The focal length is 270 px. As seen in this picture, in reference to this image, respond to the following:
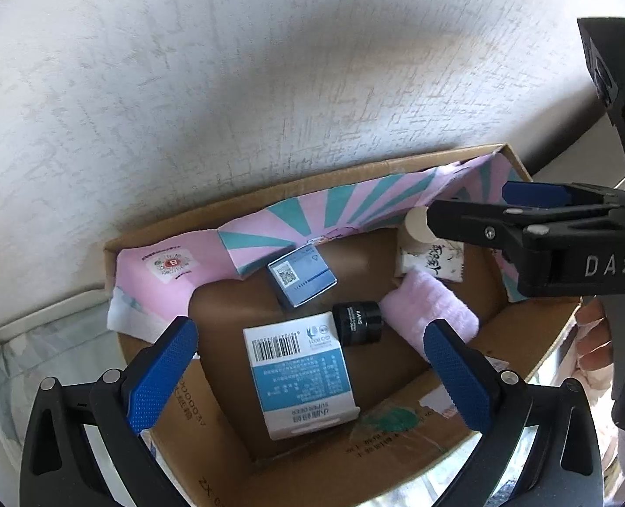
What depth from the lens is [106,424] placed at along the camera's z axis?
0.045 meters

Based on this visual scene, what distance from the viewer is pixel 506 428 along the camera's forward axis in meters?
0.045

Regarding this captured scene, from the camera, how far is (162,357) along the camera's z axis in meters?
0.079

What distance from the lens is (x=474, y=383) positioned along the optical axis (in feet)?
0.221

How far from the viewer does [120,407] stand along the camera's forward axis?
53 millimetres

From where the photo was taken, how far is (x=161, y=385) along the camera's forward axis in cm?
7.5

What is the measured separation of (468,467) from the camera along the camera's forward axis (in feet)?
0.126

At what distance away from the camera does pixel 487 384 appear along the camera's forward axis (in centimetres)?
6.4
